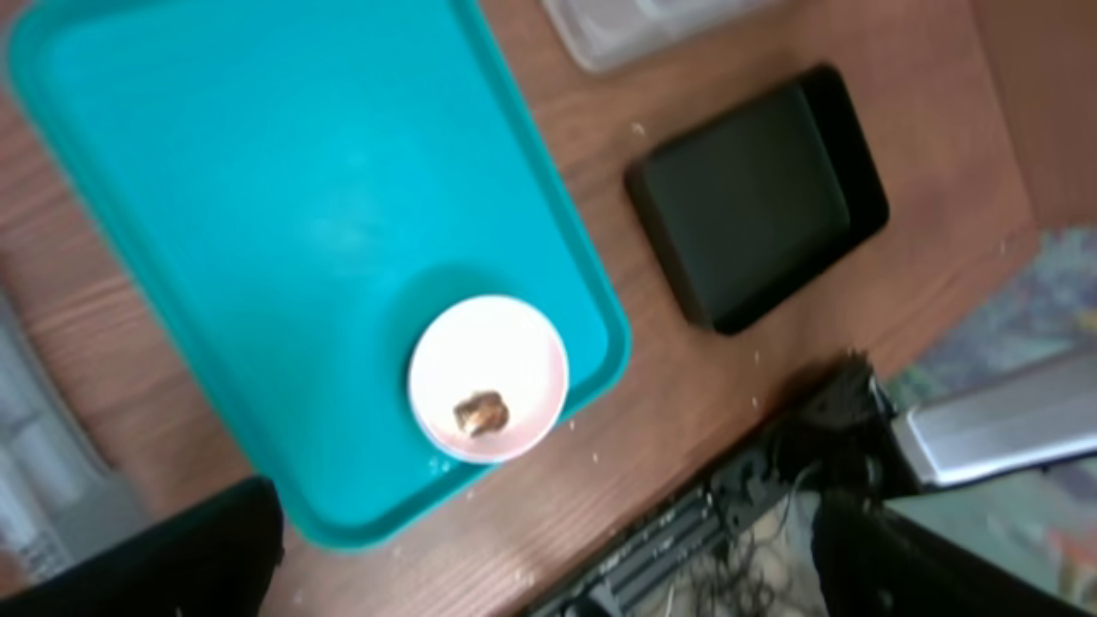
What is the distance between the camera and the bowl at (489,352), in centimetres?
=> 44.0
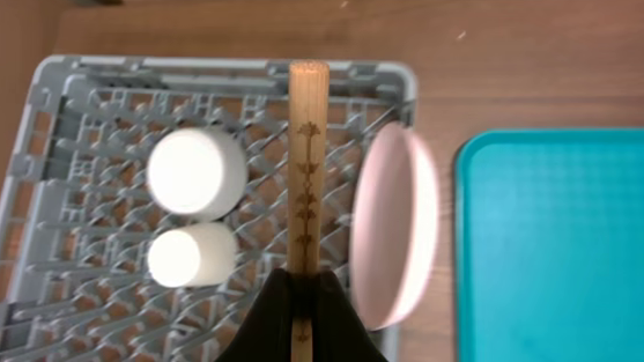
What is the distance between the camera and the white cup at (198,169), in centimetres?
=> 41.8
